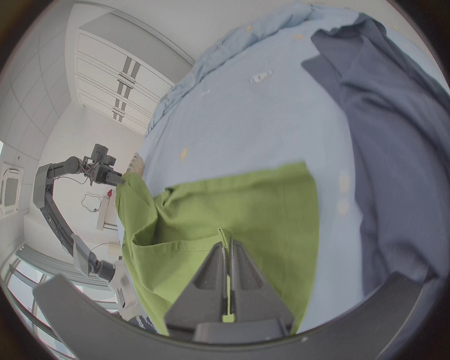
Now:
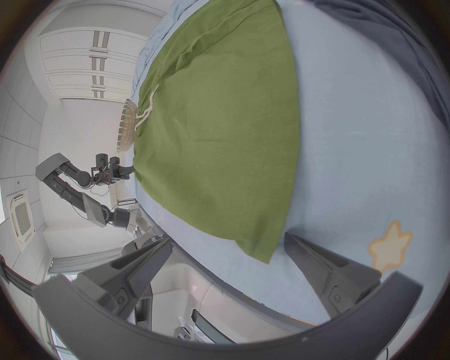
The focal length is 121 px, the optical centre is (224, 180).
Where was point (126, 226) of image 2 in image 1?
[109, 280]
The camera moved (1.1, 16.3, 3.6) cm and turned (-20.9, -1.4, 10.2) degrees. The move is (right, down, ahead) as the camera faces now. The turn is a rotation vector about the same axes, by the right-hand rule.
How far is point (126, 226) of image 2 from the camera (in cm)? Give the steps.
Match in image 1: (109, 280)
Lens distortion: too large to triangulate
Depth by eye ~ 39.2 cm
